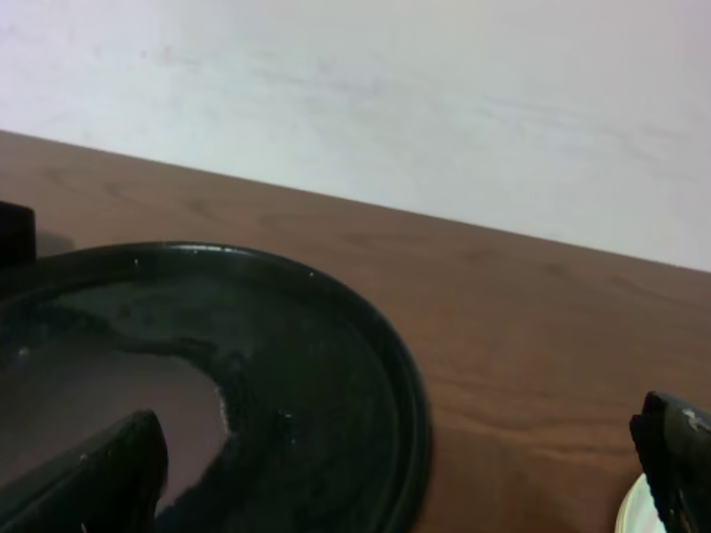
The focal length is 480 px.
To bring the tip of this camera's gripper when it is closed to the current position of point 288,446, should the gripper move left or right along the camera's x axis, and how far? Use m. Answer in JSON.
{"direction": "left", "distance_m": 0.045}

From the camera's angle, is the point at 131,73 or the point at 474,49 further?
the point at 131,73

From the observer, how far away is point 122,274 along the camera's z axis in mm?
423

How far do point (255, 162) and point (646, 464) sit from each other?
61.5 cm

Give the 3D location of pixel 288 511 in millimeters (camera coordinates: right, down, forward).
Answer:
(-35, 128, 253)

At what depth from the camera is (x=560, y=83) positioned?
0.510 m

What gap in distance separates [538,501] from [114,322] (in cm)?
31.8

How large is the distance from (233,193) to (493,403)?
41.8 centimetres

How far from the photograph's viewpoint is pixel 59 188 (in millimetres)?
574

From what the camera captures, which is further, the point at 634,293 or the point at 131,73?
the point at 131,73

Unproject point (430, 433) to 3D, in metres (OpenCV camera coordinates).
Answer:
(0.048, 0.106, 0.303)

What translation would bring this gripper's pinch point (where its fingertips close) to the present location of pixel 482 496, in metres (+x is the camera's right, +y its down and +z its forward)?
(0.068, 0.099, 0.179)

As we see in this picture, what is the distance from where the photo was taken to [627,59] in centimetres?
48.2

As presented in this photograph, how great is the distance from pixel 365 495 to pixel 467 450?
76mm

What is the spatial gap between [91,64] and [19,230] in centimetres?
34.0

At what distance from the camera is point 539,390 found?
0.354 metres

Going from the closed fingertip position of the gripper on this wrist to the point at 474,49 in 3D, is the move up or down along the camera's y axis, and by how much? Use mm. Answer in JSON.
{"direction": "up", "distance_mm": 273}

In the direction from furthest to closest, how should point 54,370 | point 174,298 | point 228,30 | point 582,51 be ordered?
point 228,30, point 582,51, point 174,298, point 54,370

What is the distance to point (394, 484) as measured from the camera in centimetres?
27.0

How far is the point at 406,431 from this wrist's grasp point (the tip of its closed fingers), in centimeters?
21.8

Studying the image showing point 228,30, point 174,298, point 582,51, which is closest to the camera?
point 174,298

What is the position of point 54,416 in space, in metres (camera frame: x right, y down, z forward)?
(-0.177, 0.089, 0.294)

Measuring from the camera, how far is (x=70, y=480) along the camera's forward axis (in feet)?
0.239

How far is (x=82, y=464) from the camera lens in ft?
0.248

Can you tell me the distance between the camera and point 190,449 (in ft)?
0.922

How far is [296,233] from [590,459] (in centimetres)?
35.9

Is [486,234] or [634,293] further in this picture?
[486,234]
